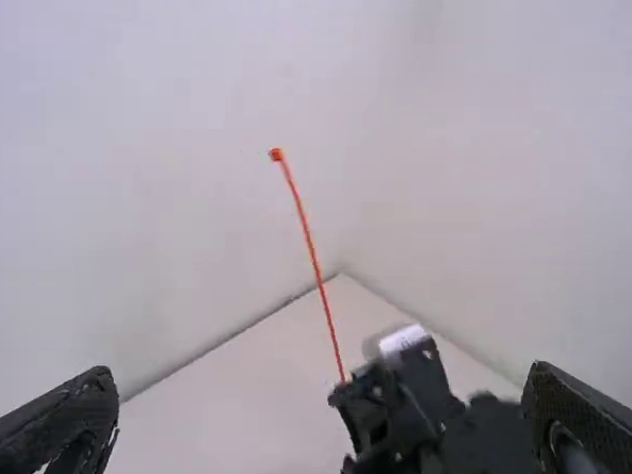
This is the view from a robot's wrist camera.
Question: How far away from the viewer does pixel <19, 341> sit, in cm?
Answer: 42.4 cm

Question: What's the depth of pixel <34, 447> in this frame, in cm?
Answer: 6.8 cm

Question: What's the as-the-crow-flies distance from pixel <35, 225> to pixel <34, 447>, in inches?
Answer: 14.9 in

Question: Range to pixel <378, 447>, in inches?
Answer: 10.6 in

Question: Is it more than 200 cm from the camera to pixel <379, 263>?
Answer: no

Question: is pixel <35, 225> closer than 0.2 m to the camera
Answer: no

